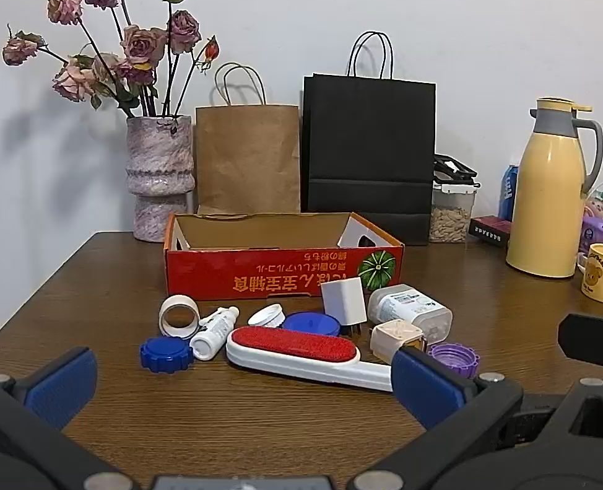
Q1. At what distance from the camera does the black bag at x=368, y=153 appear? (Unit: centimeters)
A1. 87.3

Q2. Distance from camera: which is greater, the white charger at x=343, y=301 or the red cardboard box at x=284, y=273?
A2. red cardboard box

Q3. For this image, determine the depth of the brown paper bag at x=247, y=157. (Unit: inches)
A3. 34.9

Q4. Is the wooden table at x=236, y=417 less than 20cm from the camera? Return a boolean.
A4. false

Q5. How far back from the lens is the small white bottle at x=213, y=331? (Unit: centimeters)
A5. 45.9

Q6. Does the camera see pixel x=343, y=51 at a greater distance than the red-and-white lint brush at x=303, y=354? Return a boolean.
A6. true

